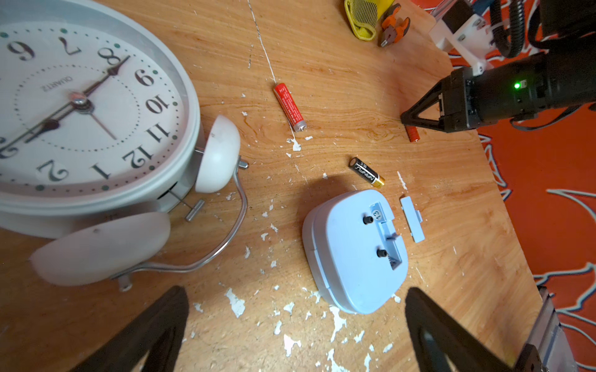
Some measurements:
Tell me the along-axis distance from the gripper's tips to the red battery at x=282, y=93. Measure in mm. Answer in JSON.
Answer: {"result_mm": 163}
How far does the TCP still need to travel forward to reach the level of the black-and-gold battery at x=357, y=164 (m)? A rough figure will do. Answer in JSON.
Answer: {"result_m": 0.16}
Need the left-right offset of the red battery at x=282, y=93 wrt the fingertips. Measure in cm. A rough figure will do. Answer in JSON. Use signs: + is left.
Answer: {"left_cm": 2}
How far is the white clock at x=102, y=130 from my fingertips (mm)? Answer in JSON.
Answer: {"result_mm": 122}
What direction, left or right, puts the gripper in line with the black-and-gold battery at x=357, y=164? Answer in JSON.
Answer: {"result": "right"}
